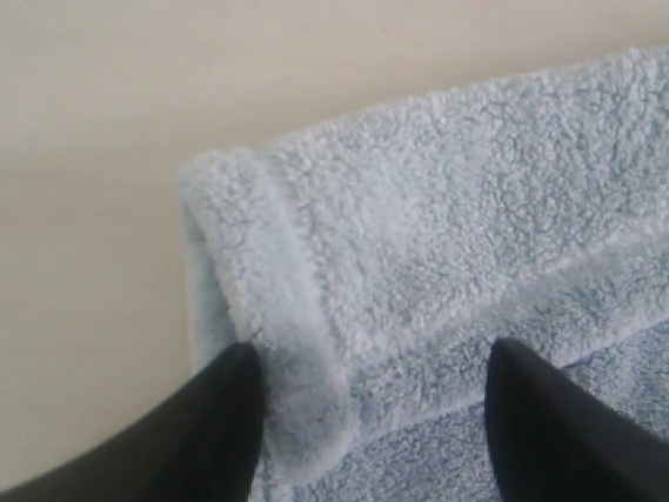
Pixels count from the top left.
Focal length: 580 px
To aim at the towel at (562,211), where should the TCP go, across and up or down?
Right by 46 mm / up by 31 mm
what's the forward distance to the towel from the fingertips along the tool axis
Roughly 42 mm
